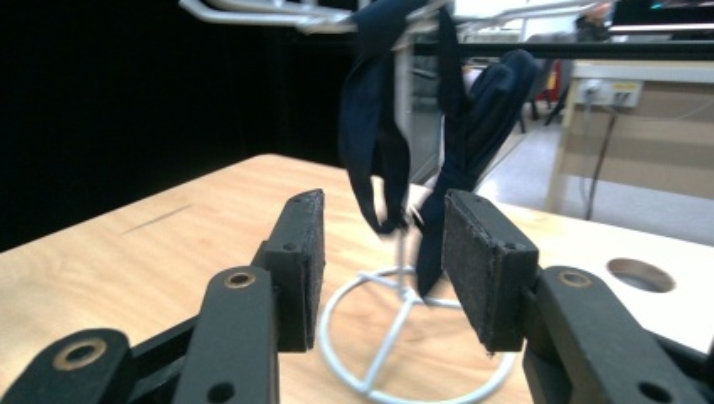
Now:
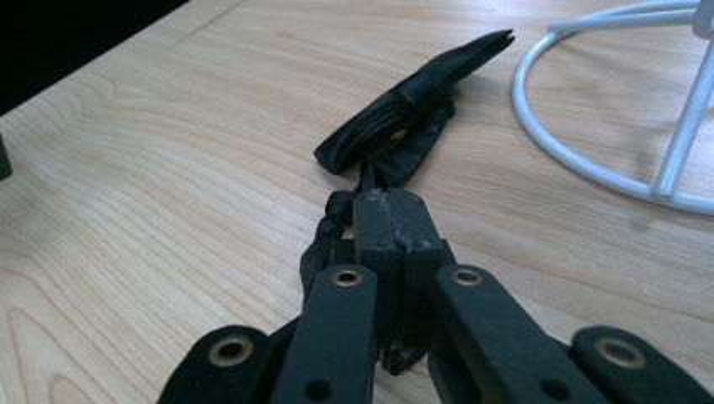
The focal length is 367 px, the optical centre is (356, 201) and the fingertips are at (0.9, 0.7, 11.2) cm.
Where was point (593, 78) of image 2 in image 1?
[371, 310]
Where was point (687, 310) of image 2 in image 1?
out of view
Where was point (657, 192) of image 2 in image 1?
[361, 389]
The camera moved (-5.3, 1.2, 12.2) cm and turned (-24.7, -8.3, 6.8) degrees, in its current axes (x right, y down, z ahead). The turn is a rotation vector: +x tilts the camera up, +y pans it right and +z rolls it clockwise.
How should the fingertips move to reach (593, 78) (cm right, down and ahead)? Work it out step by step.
Same point in image 1: (371, 310)
Lens distortion: small
Without the rotation = (371, 310) rotated by (24.7, 8.3, -6.8) degrees = (428, 143)
Disparity in x = 428 − 593 = -165 px
Pixels from centre = 428 − 356 = 72 px
Depth = (focal length × move right − pixels from centre × move ahead) / disparity = (367 × (-5.3) − 72 × 12.2) / (-165) = (-1945.1 − 878.4) / (-165) = -2823.5 / (-165) = 17.1 cm
Right of the camera = (x − centre x) × depth / focal length = (593 − 356) × 17.1 / 367 = 11.0 cm
Down from the camera = (y − centre y) × depth / focal length = (78 − 201) × 17.1 / 367 = -5.7 cm
From the fingertips = (right, down, depth) − fingertips = (11.0, -5.7, 17.1) − (0.9, 0.7, 11.2) = (10.1, -6.4, 5.9) cm
Would the fingertips close on that exact spot? no
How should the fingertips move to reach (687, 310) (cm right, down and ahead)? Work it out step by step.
Same point in image 1: out of view, so can't triangulate
Estimated depth ≈ 10.1 cm
Right of the camera = (x − centre x) × depth / focal length = (687 − 356) × 10.1 / 367 = 9.1 cm
Down from the camera = (y − centre y) × depth / focal length = (310 − 201) × 10.1 / 367 = 3.0 cm
From the fingertips = (right, down, depth) − fingertips = (9.1, 3.0, 10.1) − (0.9, 0.7, 11.2) = (8.2, 2.3, -1.1) cm
Would the fingertips close on that exact spot? no
